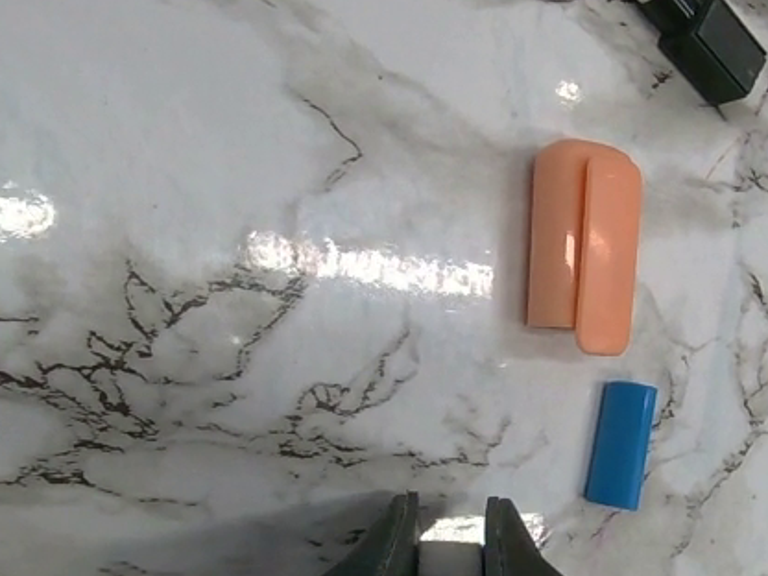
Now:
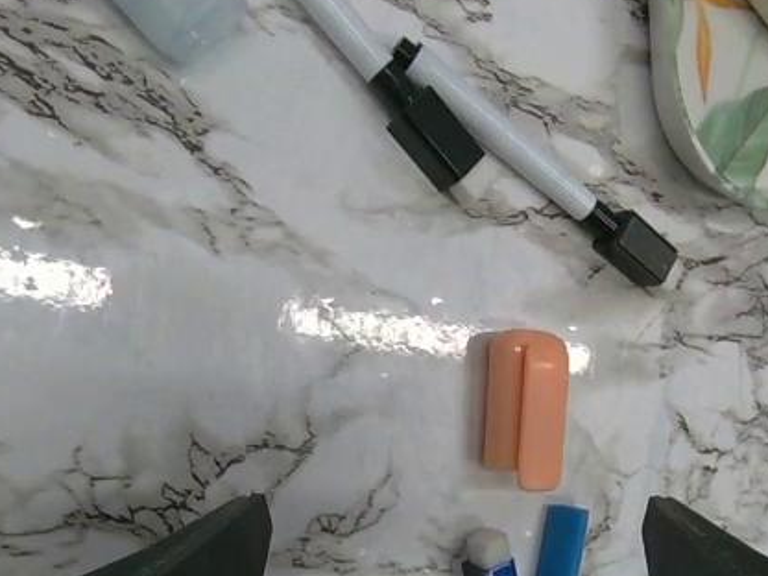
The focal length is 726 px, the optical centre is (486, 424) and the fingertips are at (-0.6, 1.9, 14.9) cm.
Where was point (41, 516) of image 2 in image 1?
out of view
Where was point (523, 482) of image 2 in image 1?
[583, 343]
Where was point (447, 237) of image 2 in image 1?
[477, 8]
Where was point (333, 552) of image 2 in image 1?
[333, 437]
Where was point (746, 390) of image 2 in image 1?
out of view
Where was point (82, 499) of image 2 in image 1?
out of view
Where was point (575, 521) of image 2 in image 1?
[638, 403]
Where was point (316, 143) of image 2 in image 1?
out of view
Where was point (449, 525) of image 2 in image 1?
[483, 403]
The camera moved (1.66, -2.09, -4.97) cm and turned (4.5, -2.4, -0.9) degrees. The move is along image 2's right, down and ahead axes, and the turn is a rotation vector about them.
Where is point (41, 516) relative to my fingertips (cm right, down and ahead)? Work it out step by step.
Match in image 1: out of view, so can't triangulate
Depth ≈ 15.9 cm
Right of the camera ≈ -9.9 cm
Down from the camera ≈ 2.0 cm
Offset = (right, down, depth) − fingertips = (-9.9, 2.0, 15.9) − (-0.6, 1.9, 14.9) = (-9.3, 0.1, 1.0) cm
Would the fingertips close on that exact spot? no
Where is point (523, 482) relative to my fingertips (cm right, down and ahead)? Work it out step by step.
Match in image 1: (583, 343)
Lens distortion: small
Without the rotation = (583, 343) rotated by (-4.5, 2.4, 0.9) degrees = (614, 402)
Shift in x = 614 − 523 = 91 px
Pixels from centre = 614 − 486 = 128 px
Depth = (focal length × move right − pixels from centre × move ahead) ÷ shift = (726 × 1.66 − 128 × (-4.97)) ÷ 91 = (1205.16 − (-636.16)) ÷ 91 = 1841.32 ÷ 91 = 20.2 cm
Right of the camera = (x − centre x) × depth ÷ focal length = (523 − 486) × 20.2 ÷ 726 = 1.0 cm
Down from the camera = (y − centre y) × depth ÷ focal length = (482 − 424) × 20.2 ÷ 726 = 1.6 cm
Offset = (right, down, depth) − fingertips = (1.0, 1.6, 20.2) − (-0.6, 1.9, 14.9) = (1.6, -0.3, 5.3) cm
Would the fingertips close on that exact spot? no
